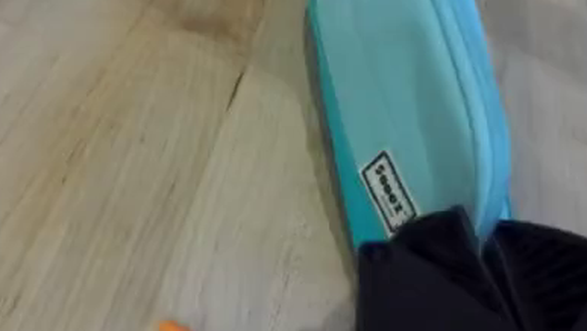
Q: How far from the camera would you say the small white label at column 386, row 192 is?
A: approx. 222 millimeters
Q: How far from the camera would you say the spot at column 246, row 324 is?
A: approx. 237 millimeters
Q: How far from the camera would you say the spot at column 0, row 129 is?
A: approx. 279 millimeters
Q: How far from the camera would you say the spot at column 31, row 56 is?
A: approx. 306 millimeters
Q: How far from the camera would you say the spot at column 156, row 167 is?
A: approx. 276 millimeters
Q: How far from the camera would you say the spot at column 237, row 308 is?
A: approx. 241 millimeters
